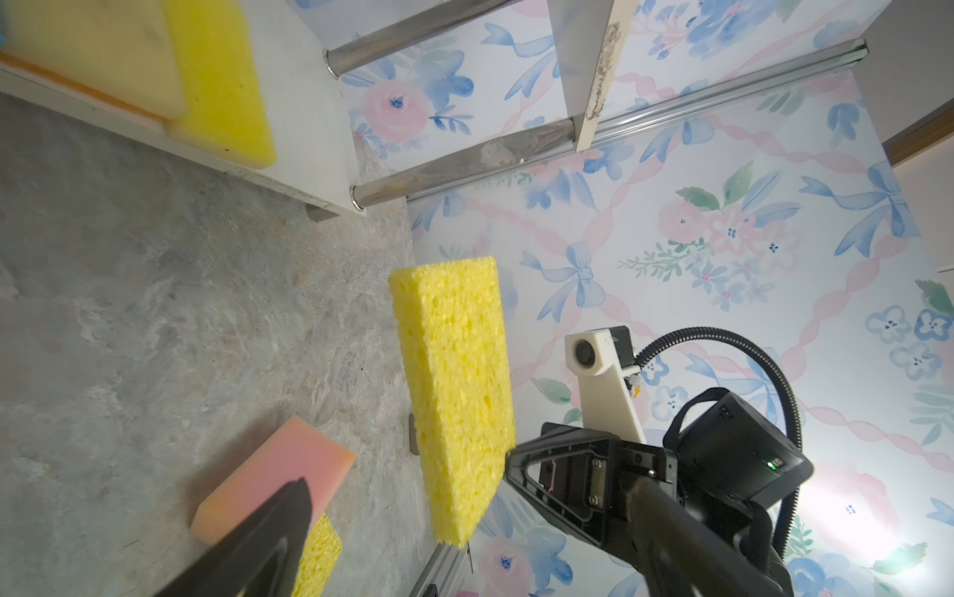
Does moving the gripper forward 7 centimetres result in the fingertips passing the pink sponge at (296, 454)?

No.

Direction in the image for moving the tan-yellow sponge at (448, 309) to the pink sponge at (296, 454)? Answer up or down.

Down.

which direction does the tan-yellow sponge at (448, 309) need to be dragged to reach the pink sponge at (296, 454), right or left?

Left.

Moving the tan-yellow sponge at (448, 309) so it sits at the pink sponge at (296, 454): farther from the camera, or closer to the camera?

Farther.

